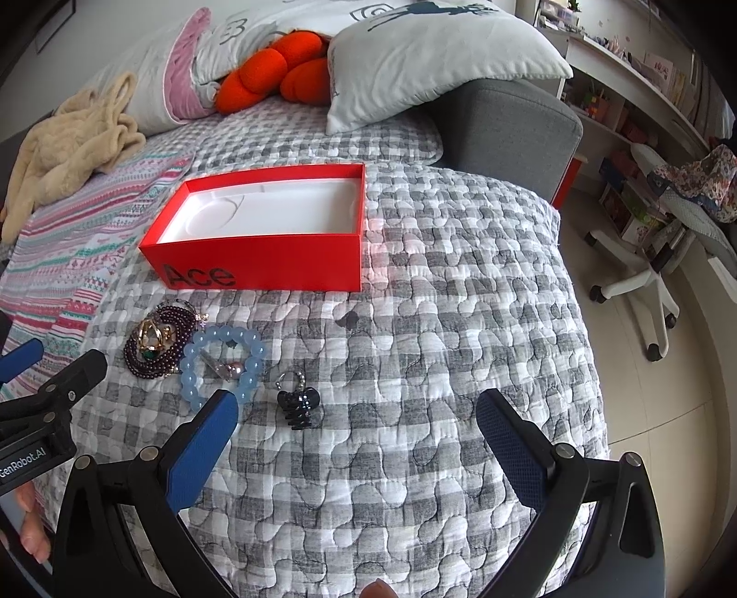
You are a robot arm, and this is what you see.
Depth reading at pixel <259, 324>? Measure in inches.
Answer:
8 inches
At what distance from the camera does pixel <470, 80> appear? Measure in inches.
Answer:
11 inches
What is the distance between the camera and pixel <312, 511>? Measure in inches.
Answer:
5 inches
